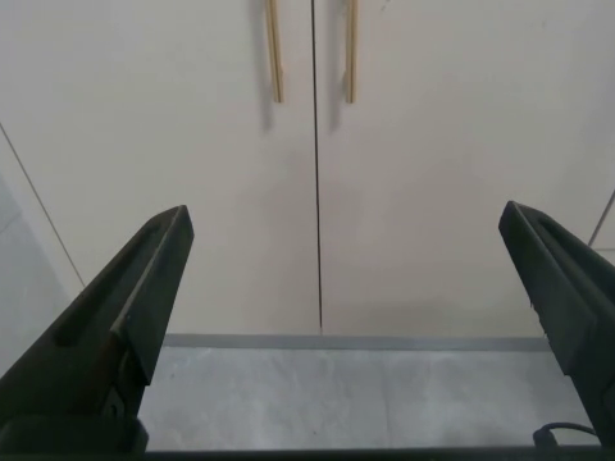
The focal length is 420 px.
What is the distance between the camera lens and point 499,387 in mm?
788

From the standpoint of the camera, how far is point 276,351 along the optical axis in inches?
34.27

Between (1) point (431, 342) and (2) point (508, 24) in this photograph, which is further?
(1) point (431, 342)

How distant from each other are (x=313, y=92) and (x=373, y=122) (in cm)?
8.2

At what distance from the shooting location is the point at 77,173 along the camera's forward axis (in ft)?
1.893

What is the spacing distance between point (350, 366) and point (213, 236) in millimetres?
405

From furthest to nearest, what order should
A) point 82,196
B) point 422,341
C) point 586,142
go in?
1. point 422,341
2. point 82,196
3. point 586,142

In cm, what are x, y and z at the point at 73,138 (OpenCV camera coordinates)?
(-30.3, -11.8, 54.5)

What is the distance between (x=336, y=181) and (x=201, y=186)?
185 millimetres

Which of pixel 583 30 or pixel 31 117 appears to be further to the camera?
pixel 31 117

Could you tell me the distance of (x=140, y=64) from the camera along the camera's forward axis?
0.482 meters

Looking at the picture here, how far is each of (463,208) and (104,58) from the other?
19.28 inches

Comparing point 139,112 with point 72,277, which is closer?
point 139,112

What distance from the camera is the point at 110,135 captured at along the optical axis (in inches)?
21.18

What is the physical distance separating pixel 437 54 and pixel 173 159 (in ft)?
1.147

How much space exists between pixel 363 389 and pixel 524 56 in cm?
62.2

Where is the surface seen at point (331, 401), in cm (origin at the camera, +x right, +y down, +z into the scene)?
(4.5, 32.5, 78.2)

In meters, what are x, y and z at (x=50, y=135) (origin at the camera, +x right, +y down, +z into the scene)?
(-0.332, -0.123, 0.543)

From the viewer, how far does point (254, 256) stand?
656 mm

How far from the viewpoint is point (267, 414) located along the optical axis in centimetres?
76.8

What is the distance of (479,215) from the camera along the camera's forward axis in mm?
589

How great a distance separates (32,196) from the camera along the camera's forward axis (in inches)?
23.79

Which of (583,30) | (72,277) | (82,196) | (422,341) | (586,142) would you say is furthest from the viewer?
(422,341)
